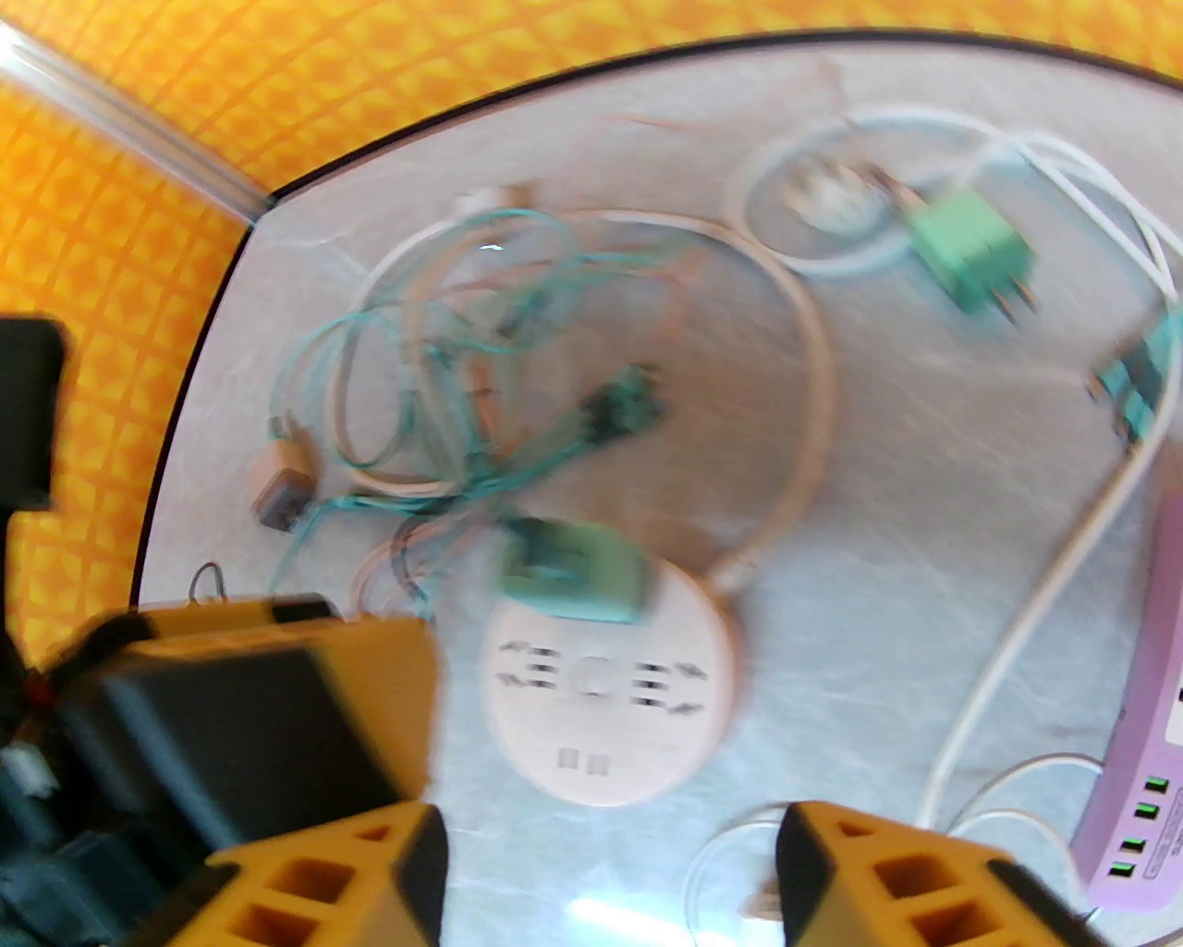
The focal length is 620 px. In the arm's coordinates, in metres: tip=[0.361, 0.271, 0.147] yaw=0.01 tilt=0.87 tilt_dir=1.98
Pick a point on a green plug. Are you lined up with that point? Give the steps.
Green plug: at (967, 244)
Where the gripper would land if it went straight down: (765, 743)
Offset right in the picture ≈ 0.113 m
Offset up in the picture ≈ 0.180 m
Picture right, in the arm's axes = (cos(yaw), sin(yaw)) = (cos(0.01), sin(0.01)) = (1.000, 0.010)
Picture up, in the arm's axes = (-sin(yaw), cos(yaw)) = (-0.010, 1.000)
Move = offset right × picture right + offset up × picture up = 0.113 × (1.000, 0.010) + 0.180 × (-0.010, 1.000) = (0.111, 0.181) m
New position = tip + move = (0.361, 0.271) + (0.111, 0.181) = (0.472, 0.452) m
Length of the move = √(0.111² + 0.181²) = 0.212 m
Lined up (within 0.02 m)? 0.212 ≥ 0.02, so no
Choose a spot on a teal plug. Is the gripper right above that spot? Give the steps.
Teal plug: at (585, 573)
Where the gripper would land if it went straight down: (765, 743)
Offset right in the picture ≈ -0.038 m
Offset up in the picture ≈ 0.057 m
Picture right, in the arm's axes = (cos(yaw), sin(yaw)) = (cos(0.01), sin(0.01)) = (1.000, 0.010)
Picture up, in the arm's axes = (-sin(yaw), cos(yaw)) = (-0.010, 1.000)
Move = offset right × picture right + offset up × picture up = -0.038 × (1.000, 0.010) + 0.057 × (-0.010, 1.000) = (-0.039, 0.057) m
New position = tip + move = (0.361, 0.271) + (-0.039, 0.057) = (0.322, 0.328) m
Length of the move = √((-0.039)² + 0.057²) = 0.069 m
Lined up (within 0.02 m)? 0.069 ≥ 0.02, so no
